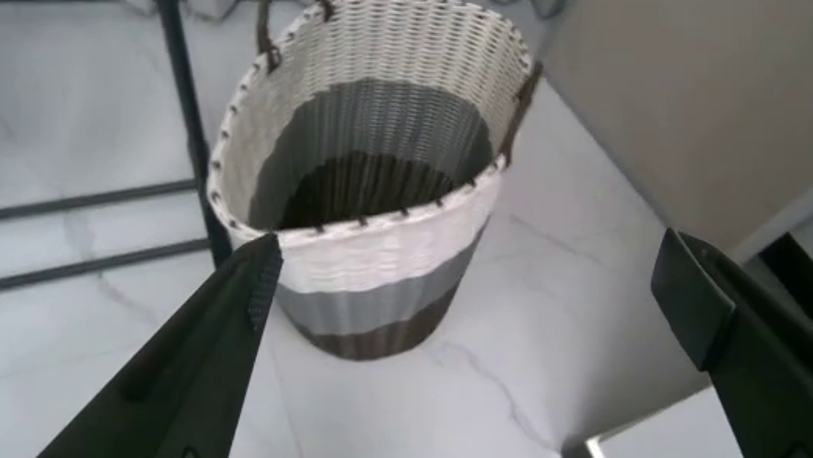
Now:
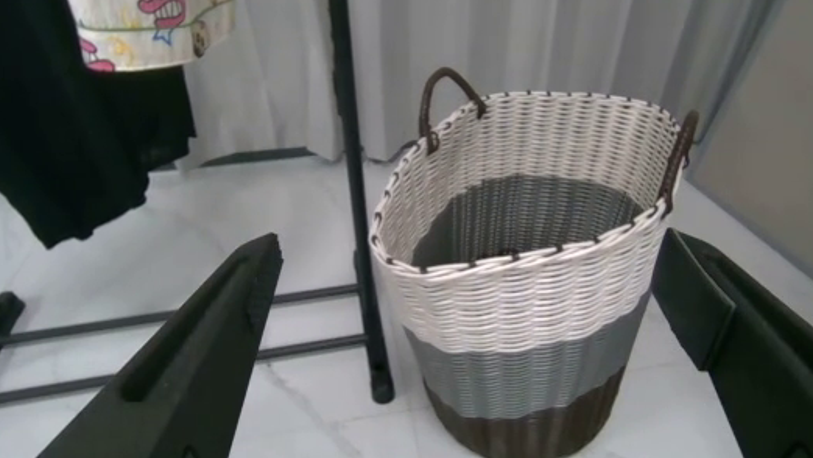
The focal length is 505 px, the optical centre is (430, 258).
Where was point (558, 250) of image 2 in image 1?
[404, 214]
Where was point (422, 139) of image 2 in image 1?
[262, 56]
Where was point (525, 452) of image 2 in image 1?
[373, 351]
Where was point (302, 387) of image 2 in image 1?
[141, 298]
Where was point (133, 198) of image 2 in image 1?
out of view
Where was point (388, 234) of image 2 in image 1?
[229, 180]
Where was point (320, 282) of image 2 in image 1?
[148, 176]
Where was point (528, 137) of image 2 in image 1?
[380, 41]
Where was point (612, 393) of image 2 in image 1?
[449, 298]
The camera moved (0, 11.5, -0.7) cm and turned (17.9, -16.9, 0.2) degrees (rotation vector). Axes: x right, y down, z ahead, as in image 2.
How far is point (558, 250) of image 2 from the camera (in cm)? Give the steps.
Match in image 1: (404, 214)
Lens distortion: small
Without the rotation = (404, 214) rotated by (-17.9, 16.9, -0.2) degrees = (558, 376)
Parallax in y = 376 - 250 = 126 px
Pixels from centre = 376 - 258 = 118 px
Depth = (focal length * move down - pixels from centre * move ahead) / parallax = (505 * 11.5 - 118 * (-0.7)) / 126 = (5807.5 - (-82.6)) / 126 = 5890.1 / 126 = 46.7 cm
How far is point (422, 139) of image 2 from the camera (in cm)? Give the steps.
Match in image 1: (262, 56)
Lens distortion: small
Without the rotation = (262, 56) rotated by (-17.9, 16.9, -0.2) degrees = (423, 230)
Parallax in y = 230 - 139 = 91 px
Pixels from centre = 230 - 258 = -28 px
Depth = (focal length * move down - pixels from centre * move ahead) / parallax = (505 * 11.5 - (-28) * (-0.7)) / 91 = (5807.5 - 19.6) / 91 = 5787.9 / 91 = 63.6 cm
